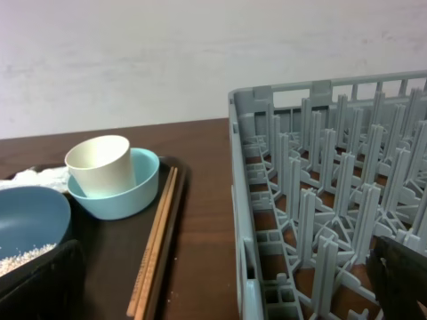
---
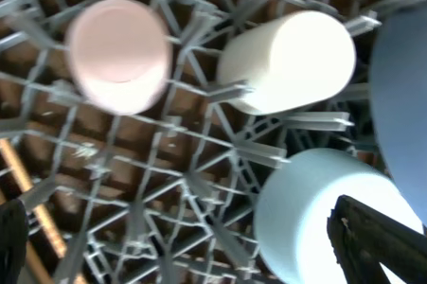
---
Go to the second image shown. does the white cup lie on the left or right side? right
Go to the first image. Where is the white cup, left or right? left
